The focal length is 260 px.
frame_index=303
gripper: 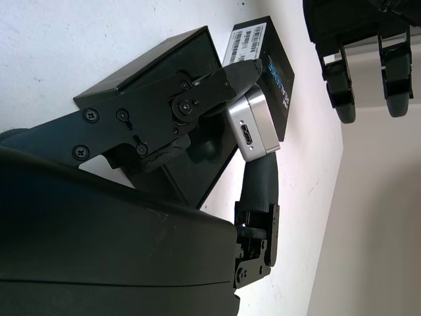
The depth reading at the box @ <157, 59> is 5.3in.
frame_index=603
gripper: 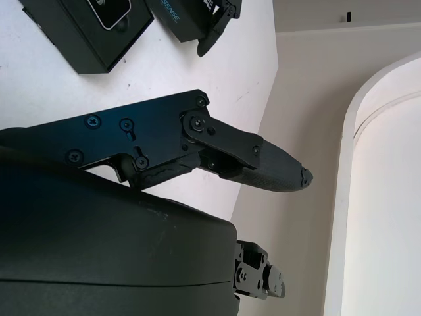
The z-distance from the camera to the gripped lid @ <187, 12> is 12.2in.
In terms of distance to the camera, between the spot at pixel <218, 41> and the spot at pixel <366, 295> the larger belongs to the spot at pixel <366, 295>.
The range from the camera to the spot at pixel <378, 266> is 25.9in.
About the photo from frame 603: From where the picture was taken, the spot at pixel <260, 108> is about 34.8in away.
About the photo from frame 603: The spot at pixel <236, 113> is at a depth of 26.3in.
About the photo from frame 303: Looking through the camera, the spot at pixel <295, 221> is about 19.8in away.
